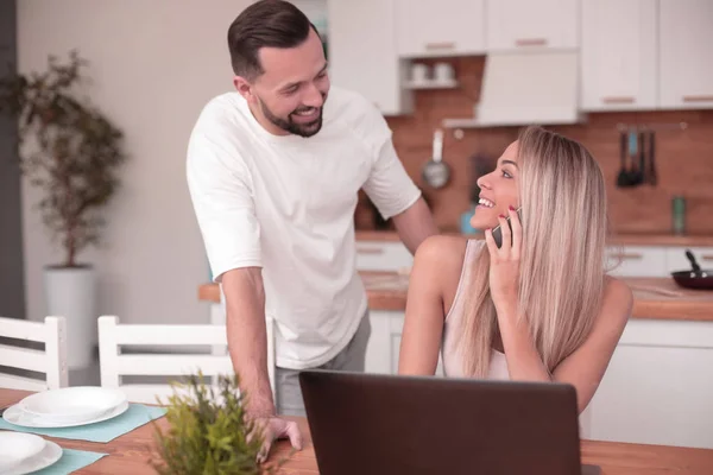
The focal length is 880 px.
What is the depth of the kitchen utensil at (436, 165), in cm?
530.1
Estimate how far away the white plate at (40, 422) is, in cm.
174.0
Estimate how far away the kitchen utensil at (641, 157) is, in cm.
497.3
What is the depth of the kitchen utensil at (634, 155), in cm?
495.7
